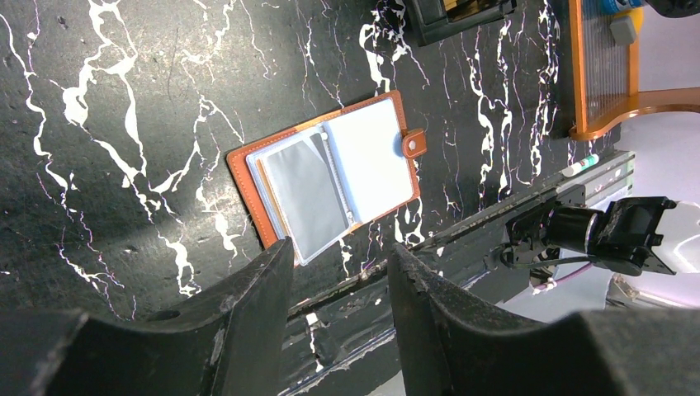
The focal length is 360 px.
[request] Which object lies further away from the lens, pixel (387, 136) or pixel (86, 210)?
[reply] Pixel (387, 136).
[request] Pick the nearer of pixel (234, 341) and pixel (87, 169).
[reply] Pixel (234, 341).
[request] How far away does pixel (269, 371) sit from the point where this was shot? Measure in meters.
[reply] 0.103 m.
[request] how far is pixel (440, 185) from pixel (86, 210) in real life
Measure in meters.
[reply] 0.310 m.
